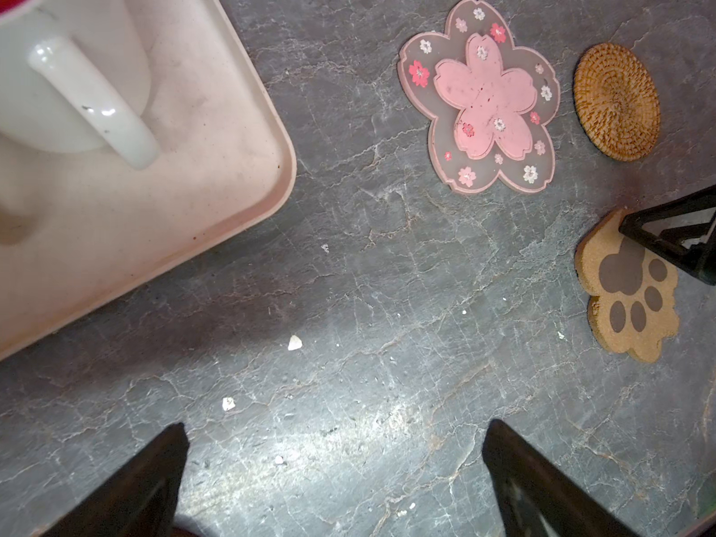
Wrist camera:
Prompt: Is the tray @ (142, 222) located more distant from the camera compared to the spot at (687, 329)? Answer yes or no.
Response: No.

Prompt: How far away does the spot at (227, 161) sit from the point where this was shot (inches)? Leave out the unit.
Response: 6.9

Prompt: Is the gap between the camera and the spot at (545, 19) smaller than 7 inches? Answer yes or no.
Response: No.

